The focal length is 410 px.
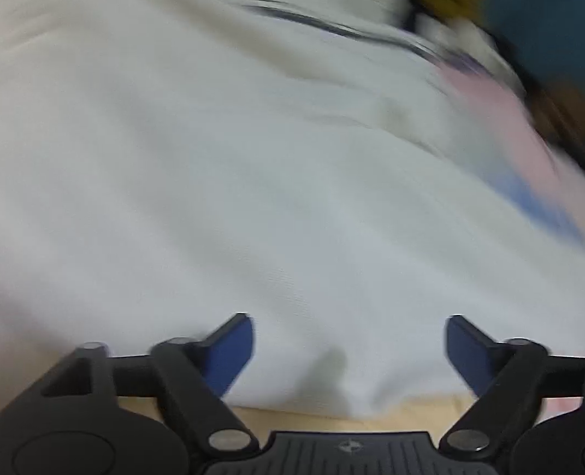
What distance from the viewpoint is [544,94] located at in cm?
171.0

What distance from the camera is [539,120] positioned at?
1.766 m

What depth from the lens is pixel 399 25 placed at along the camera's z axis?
1153mm

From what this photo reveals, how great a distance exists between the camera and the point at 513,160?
27.44 inches

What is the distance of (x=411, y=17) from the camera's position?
1197 millimetres

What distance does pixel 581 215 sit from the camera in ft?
2.493

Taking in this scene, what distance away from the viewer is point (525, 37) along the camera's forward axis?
64.71 inches

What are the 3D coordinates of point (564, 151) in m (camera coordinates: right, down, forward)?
(0.980, -0.312, 1.254)

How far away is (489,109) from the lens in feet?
2.520

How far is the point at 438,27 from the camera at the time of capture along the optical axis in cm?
121.7

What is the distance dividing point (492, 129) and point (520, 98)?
843mm

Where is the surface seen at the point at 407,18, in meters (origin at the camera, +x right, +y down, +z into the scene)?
(0.360, -0.721, 1.190)

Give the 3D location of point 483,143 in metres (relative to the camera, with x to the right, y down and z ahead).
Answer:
(0.339, -0.170, 0.678)
